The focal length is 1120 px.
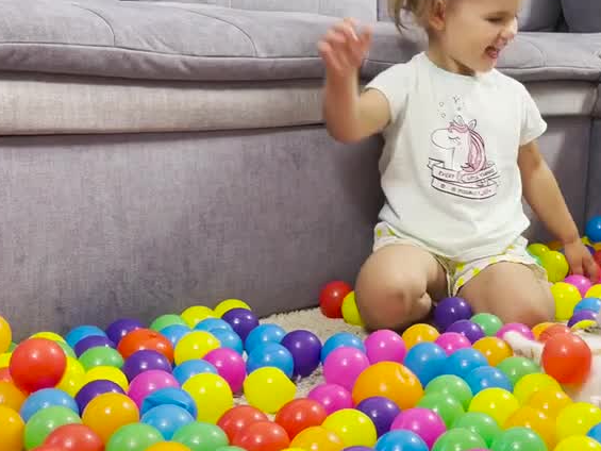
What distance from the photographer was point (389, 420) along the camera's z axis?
157cm

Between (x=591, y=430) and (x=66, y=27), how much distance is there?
1.06m

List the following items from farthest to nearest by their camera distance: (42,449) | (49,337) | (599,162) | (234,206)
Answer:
(599,162), (234,206), (49,337), (42,449)

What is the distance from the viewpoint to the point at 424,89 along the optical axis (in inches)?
89.8

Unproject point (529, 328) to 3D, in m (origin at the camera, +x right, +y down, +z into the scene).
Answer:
(0.44, 0.20, 2.11)

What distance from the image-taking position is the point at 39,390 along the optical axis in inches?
65.4

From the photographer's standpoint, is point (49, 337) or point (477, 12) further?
point (477, 12)

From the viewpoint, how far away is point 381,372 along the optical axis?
168 cm

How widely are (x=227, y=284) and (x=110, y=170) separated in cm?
36

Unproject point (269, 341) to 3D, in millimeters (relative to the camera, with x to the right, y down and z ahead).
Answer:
(-52, 200, 1955)

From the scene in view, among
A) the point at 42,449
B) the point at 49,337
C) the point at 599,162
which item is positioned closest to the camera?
the point at 42,449

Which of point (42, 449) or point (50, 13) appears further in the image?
point (50, 13)

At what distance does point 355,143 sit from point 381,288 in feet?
1.32

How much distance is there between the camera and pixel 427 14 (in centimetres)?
232

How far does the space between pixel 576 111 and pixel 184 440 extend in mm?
1737

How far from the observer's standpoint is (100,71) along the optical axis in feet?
6.36

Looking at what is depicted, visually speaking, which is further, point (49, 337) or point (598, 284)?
point (598, 284)

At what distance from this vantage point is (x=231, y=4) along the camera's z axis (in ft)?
9.76

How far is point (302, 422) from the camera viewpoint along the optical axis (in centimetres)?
153

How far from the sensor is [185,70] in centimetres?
204

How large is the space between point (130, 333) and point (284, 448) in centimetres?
53

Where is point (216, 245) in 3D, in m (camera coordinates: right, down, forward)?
(-0.16, 0.04, 2.21)

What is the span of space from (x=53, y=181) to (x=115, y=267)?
0.21 m
